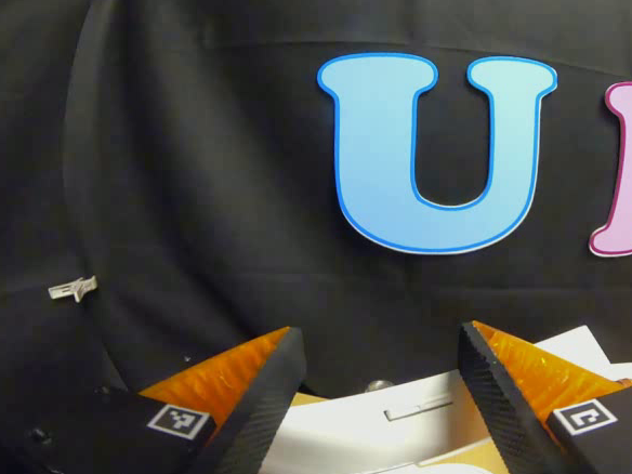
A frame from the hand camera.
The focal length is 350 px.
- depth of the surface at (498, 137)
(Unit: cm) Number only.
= 38.4
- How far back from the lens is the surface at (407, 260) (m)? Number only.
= 0.469
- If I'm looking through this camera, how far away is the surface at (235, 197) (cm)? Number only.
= 50.5
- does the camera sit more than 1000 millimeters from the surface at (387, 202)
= No
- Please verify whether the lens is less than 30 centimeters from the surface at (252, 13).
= No
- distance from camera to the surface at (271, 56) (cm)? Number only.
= 43.6
